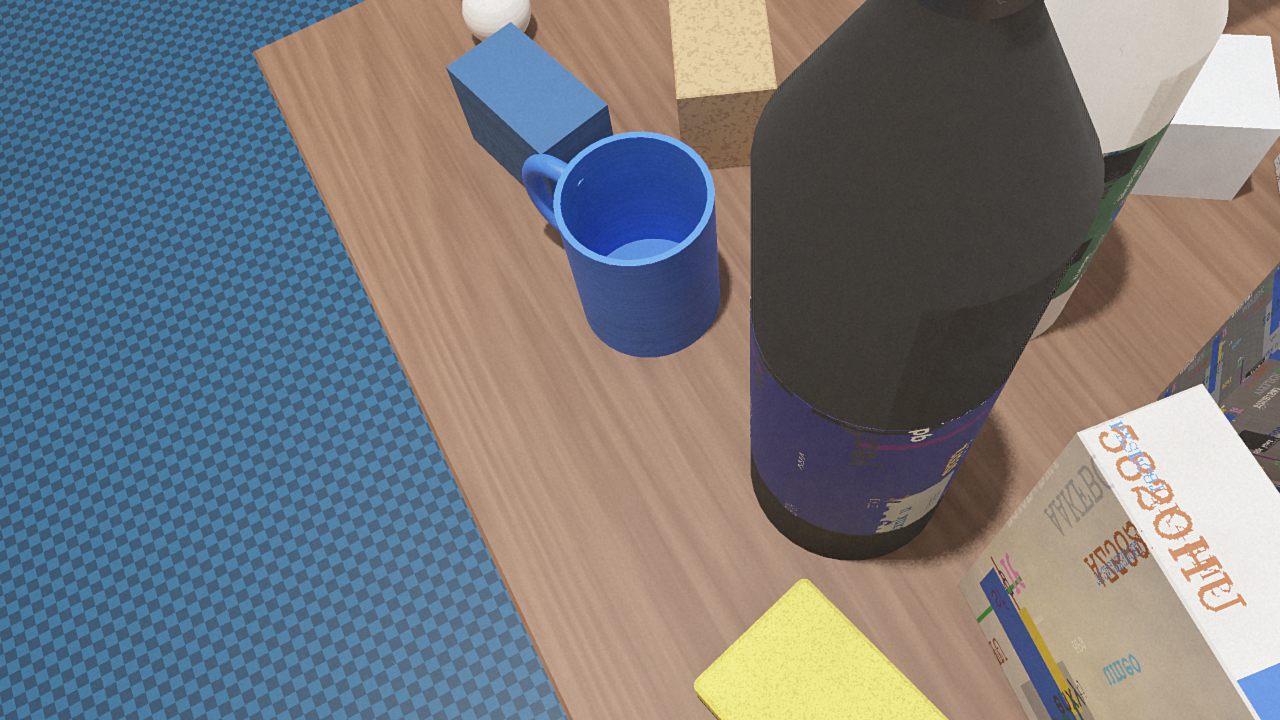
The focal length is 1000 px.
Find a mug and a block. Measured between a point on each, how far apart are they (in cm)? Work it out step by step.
Mug: at (635, 221), depth ~ 50.9 cm
Block: at (525, 102), depth ~ 50.3 cm
Offset across the image ~ 8.1 cm
Depth offset = 50.9 - 50.3 = 0.6 cm
Distance = sqrt(offset across the image**2 + depth offset**2) = sqrt(8.1**2 + 0.6**2) = 8.1 cm
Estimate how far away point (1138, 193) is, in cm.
51.2
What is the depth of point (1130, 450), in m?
0.273
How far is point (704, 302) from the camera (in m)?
0.476
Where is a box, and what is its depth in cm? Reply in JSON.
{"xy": [721, 75], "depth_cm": 49.6}
